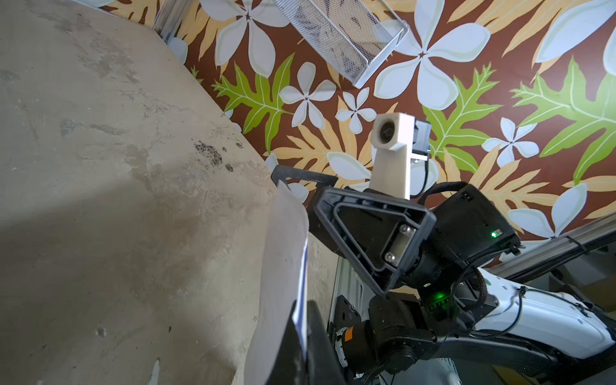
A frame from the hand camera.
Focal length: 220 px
please estimate depth for the surface at (544,55)
Round it.
41 centimetres
Looking at this photo, would you say the surface at (175,111) is nearer to the camera than the surface at (183,294)? (Y/N)
N
Please compare the surface at (230,263) and the surface at (313,367) and say which is nearer to the camera.
the surface at (313,367)
Of the surface at (297,113) and the surface at (151,141), which is a longer way from the camera?
the surface at (297,113)
Say how far the surface at (313,367) is from the surface at (183,294). Round it.
24 centimetres
How far apart, point to point, are the surface at (544,55) and the surface at (230,263)? Round it.
67 centimetres
